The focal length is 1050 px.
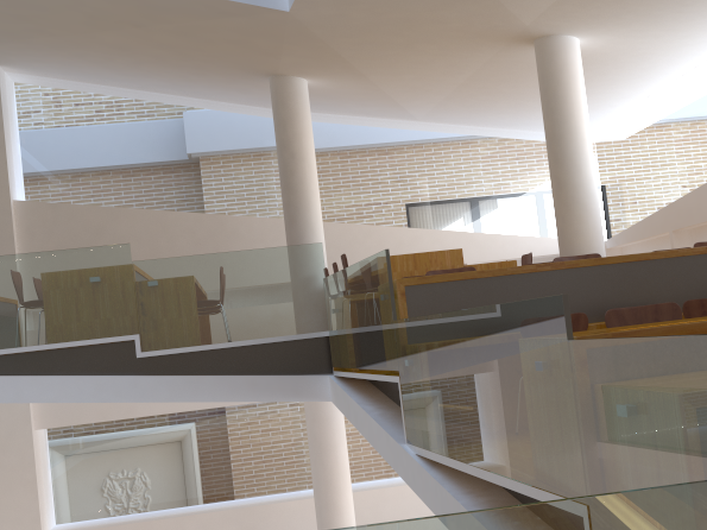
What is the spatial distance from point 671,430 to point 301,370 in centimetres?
644

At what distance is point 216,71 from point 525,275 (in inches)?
253

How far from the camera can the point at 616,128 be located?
13.5m

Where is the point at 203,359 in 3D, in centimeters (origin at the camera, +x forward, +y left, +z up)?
(924, 129, -82)

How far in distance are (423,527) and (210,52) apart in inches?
361

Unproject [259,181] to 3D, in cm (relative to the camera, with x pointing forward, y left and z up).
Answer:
(1387, 122, 109)

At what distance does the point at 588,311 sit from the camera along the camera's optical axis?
6726mm

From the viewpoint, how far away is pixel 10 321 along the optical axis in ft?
29.0

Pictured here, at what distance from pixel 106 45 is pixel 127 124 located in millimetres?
2341

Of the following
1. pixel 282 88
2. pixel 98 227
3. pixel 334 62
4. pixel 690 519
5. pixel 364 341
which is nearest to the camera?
pixel 690 519

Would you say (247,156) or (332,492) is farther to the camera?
(247,156)

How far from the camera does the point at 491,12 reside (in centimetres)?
909

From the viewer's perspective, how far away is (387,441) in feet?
22.7

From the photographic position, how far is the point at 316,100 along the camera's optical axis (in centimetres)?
1314

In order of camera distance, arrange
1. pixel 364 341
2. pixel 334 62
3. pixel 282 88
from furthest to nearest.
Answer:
pixel 282 88 → pixel 334 62 → pixel 364 341

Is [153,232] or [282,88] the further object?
[153,232]

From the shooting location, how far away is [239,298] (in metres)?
9.04

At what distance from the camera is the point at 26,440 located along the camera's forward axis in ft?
42.6

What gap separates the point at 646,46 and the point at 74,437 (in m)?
8.32

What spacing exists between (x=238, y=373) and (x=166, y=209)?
4960mm

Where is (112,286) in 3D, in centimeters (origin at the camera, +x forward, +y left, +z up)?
(894, 201, -18)

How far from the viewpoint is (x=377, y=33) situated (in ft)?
32.5

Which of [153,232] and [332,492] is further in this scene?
[153,232]
